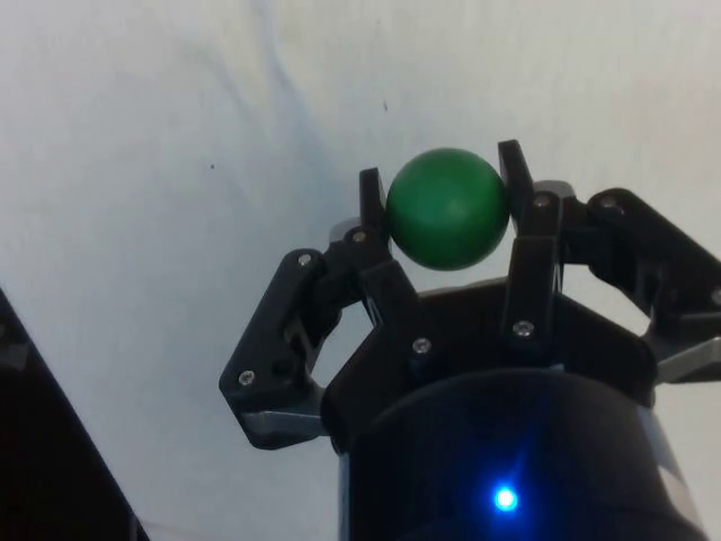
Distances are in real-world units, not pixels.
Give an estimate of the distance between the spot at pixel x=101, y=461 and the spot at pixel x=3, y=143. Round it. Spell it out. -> Twenty-nine centimetres
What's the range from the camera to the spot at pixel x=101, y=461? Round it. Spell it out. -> Fifty-nine centimetres
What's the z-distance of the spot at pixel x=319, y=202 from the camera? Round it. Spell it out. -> Forty-three centimetres
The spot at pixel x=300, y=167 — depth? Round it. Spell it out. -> Forty-one centimetres
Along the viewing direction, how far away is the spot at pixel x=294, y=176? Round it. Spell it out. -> Forty-two centimetres
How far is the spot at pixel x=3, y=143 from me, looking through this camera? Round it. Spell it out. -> Forty-two centimetres
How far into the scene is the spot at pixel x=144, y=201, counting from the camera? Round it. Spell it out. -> Forty-three centimetres
